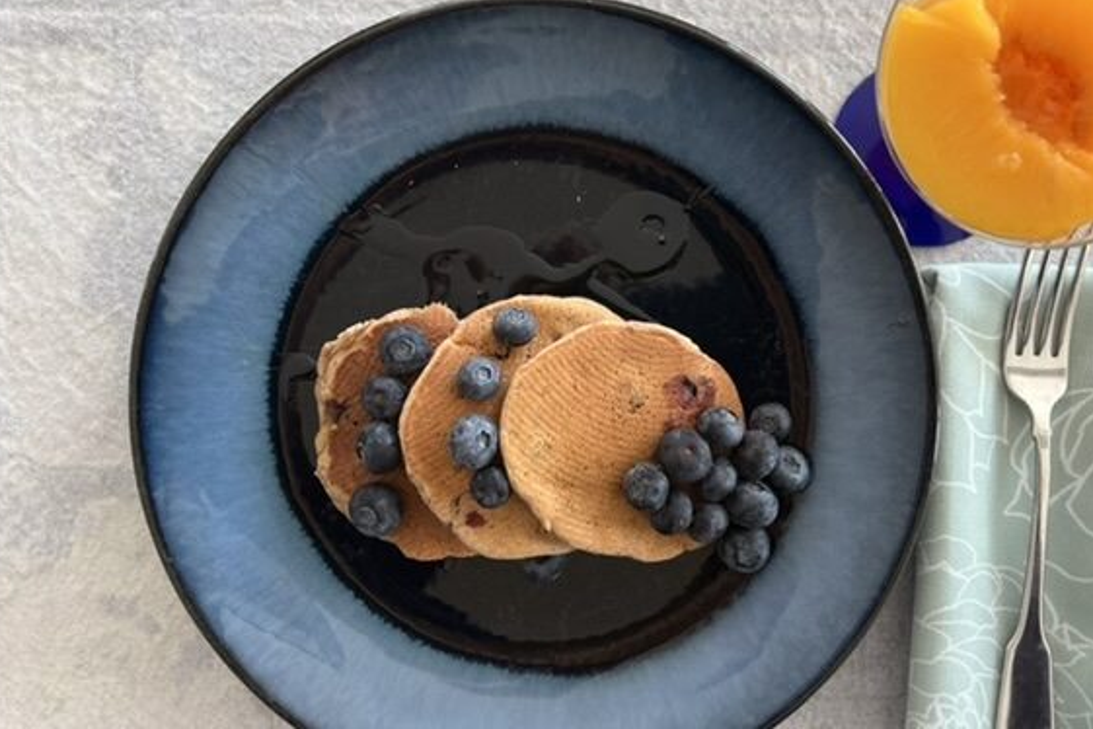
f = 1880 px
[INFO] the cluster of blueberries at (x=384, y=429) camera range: 60.1 centimetres
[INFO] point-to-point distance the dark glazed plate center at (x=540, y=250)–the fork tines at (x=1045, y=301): 17.1 centimetres
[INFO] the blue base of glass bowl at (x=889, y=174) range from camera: 65.8 centimetres
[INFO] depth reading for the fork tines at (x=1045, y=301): 63.4 centimetres
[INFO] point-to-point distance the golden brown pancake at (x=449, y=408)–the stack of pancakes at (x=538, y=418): 2.9 centimetres
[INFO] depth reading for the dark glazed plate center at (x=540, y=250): 63.5 centimetres
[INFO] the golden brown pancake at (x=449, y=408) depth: 60.5 centimetres
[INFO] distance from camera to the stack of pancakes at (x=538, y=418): 60.6 centimetres
